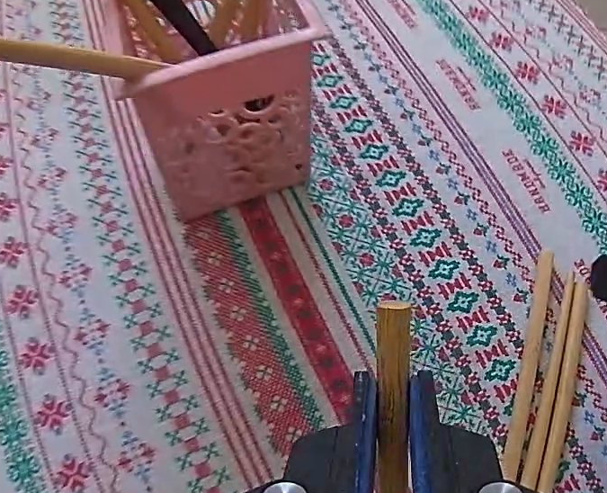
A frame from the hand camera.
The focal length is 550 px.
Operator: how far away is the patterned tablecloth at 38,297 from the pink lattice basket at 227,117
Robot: The 3D distance between the pink lattice basket at 227,117 and the patterned tablecloth at 38,297 comes to 13.1 centimeters.
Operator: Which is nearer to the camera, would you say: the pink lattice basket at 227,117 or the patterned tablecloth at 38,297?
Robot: Between the pink lattice basket at 227,117 and the patterned tablecloth at 38,297, the one closer to the camera is the pink lattice basket.
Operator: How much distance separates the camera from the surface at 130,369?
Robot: The surface at 130,369 lies at roughly 23.7 centimeters from the camera.
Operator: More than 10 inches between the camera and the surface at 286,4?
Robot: no
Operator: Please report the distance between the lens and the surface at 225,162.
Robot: Measured from the camera, the surface at 225,162 is 23.9 centimeters away.
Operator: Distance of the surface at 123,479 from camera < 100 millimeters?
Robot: no
